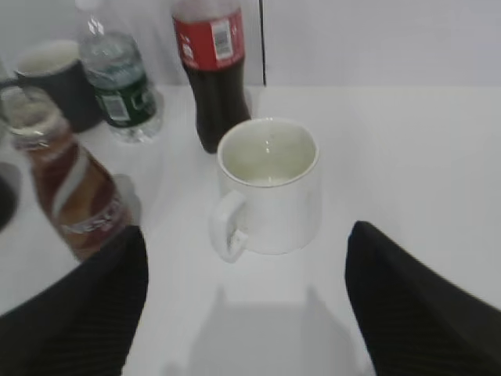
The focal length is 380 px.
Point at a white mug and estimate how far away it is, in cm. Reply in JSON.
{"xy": [267, 213], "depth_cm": 27.2}
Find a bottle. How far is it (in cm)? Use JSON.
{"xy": [207, 25], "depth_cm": 29.8}
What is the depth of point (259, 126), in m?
0.308
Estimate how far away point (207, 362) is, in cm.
26.2
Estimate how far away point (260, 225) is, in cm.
28.2
